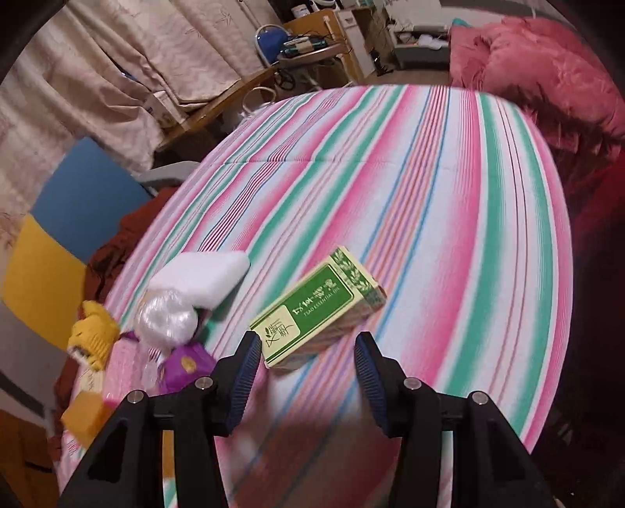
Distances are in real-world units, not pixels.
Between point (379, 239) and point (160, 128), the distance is 114.0 cm.
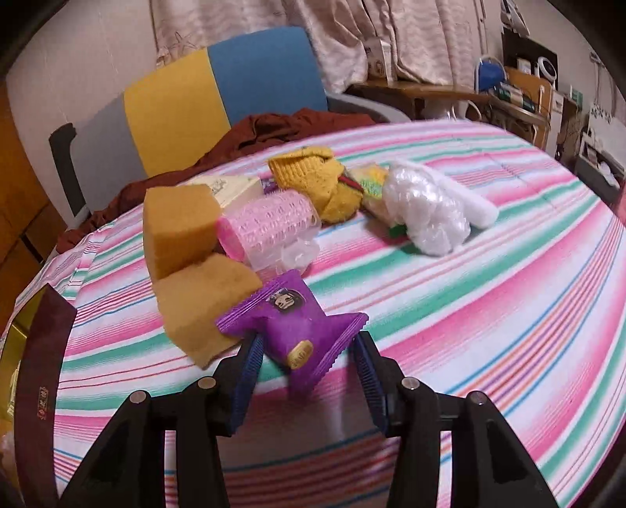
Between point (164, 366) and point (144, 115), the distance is 94.8 cm.
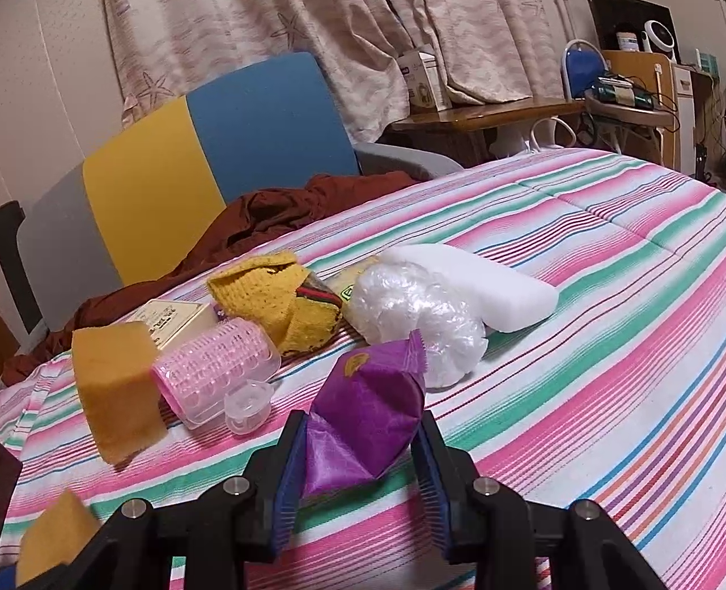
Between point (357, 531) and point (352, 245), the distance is 26.0 cm.
